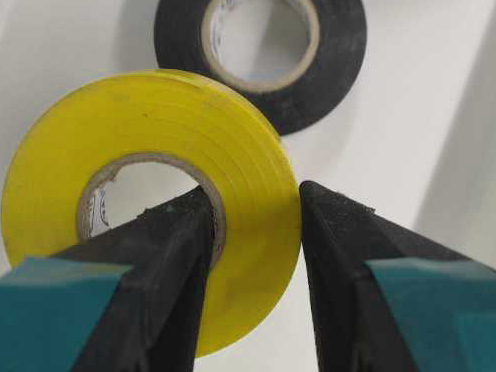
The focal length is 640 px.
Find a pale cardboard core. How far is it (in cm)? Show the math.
Position in the image: (261, 50)
Edges: (201, 33), (319, 33)
Size in the image = 319 − 201 = 118 px
Physical size ≈ 3.7 cm
Depth = focal length × physical size / size in the image = 640 × 3.7 / 118 = 20.1 cm
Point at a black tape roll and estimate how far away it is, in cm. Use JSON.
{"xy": [296, 105], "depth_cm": 20.0}
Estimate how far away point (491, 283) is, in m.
0.096
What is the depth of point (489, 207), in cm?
21.0
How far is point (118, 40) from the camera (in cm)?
22.1
